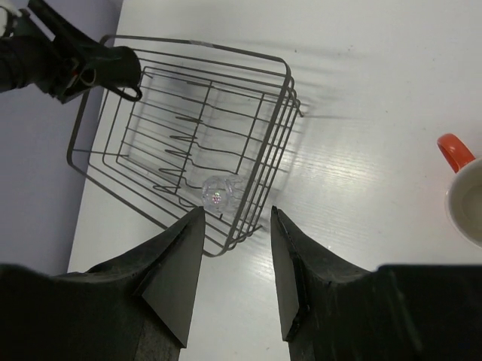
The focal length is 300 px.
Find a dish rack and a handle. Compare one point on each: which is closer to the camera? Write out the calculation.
Dish rack: pixel (216, 112), depth ~ 51.9 cm
Handle: pixel (457, 154), depth ~ 25.7 cm
Compare the depths: 25.7 < 51.9
Closer: handle
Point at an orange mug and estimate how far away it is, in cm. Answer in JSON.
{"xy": [468, 178], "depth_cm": 25.9}
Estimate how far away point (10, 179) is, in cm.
62.6
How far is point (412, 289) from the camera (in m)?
0.032
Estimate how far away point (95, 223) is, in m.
0.683
